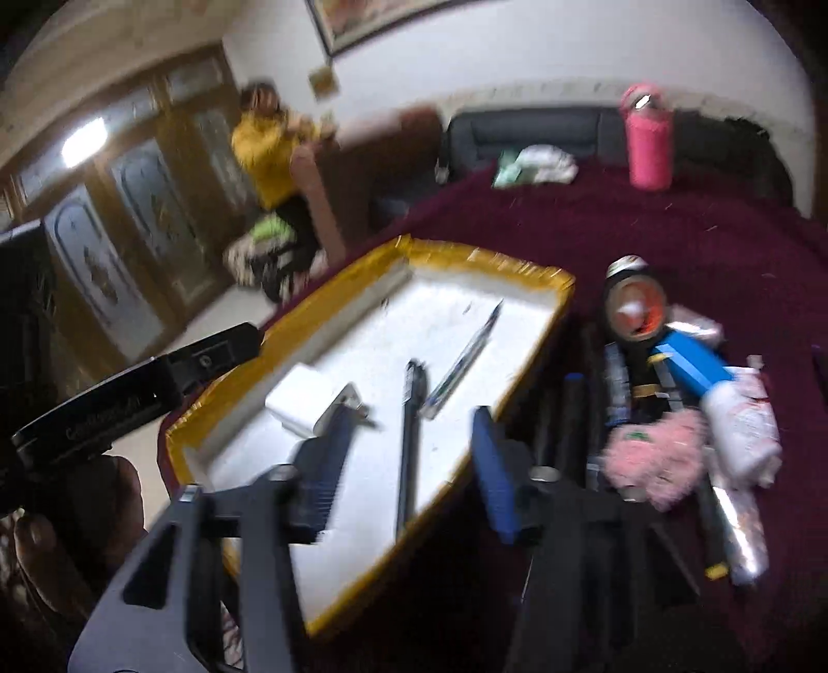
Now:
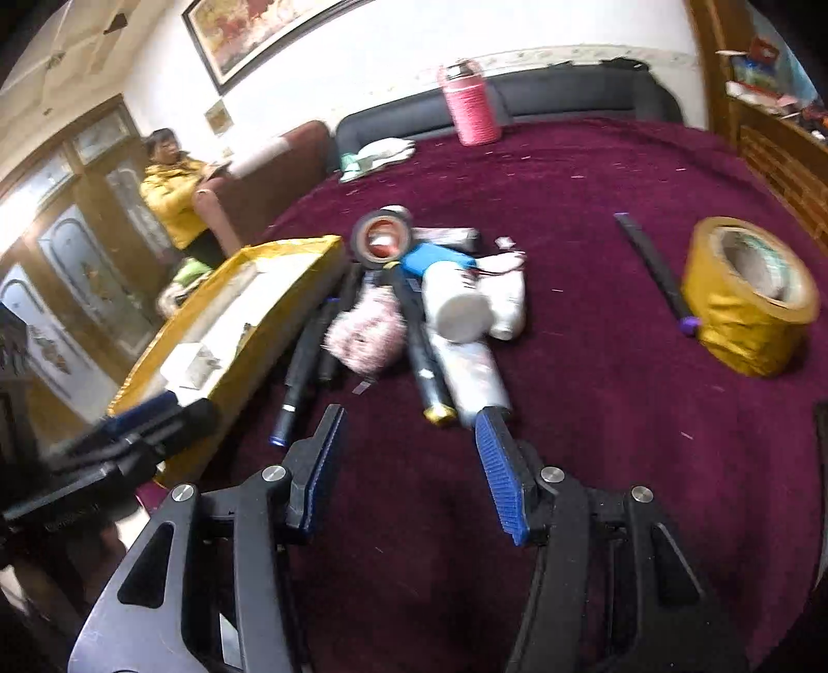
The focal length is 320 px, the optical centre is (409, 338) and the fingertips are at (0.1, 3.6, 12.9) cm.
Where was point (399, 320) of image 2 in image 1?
[702, 458]
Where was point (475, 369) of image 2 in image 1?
[754, 527]
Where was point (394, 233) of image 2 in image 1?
[646, 305]
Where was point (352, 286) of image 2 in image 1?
[595, 361]
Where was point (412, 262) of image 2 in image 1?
[684, 363]
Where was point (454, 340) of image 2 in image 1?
[736, 486]
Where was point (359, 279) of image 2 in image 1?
[598, 350]
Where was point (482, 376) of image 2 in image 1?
[759, 536]
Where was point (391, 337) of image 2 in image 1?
[692, 479]
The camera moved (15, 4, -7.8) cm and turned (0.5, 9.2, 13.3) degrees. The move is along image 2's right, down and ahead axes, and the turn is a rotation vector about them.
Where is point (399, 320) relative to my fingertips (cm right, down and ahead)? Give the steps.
Same point in image 1: (702, 458)
Lens distortion: too large to triangulate
Depth by eye ≈ 20.7 cm
Right of the camera = (x - centre x) × depth / focal length = (399 - 409) × 20.7 / 320 = -0.6 cm
Down from the camera = (y - centre y) × depth / focal length = (320 - 338) × 20.7 / 320 = -1.2 cm
From the fingertips = (right, down, depth) - fingertips = (-0.6, -1.2, 20.7) - (0.1, 3.6, 12.9) = (-0.7, -4.8, 7.8) cm
Is that point where the fingertips would close? no
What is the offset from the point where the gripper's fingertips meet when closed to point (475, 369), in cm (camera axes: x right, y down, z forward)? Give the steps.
Same point in image 1: (754, 527)
Lens distortion: too large to triangulate
Depth by eye ≈ 17.2 cm
Right of the camera = (x - centre x) × depth / focal length = (475 - 409) × 17.2 / 320 = 3.5 cm
Down from the camera = (y - centre y) × depth / focal length = (369 - 338) × 17.2 / 320 = 1.7 cm
From the fingertips = (right, down, depth) - fingertips = (3.5, 1.7, 17.2) - (0.1, 3.6, 12.9) = (3.4, -1.9, 4.3) cm
Is that point where the fingertips would close? no
